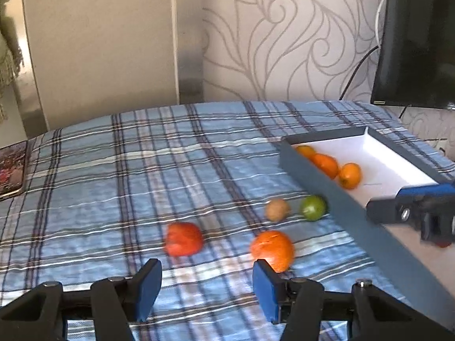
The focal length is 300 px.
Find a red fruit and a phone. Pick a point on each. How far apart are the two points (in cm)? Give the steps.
Red fruit: pixel (183, 240), depth ≈ 25.7 cm
Phone: pixel (5, 174), depth ≈ 37.4 cm
Offset across the image ≈ 29.6 cm
Depth offset = 37.4 − 25.7 = 11.7 cm
Straight-line distance = √(offset across the image² + depth offset²) = √(29.6² + 11.7²) = 31.8 cm
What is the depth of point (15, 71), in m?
0.45
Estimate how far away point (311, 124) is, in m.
0.50
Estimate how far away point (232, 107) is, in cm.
51.0
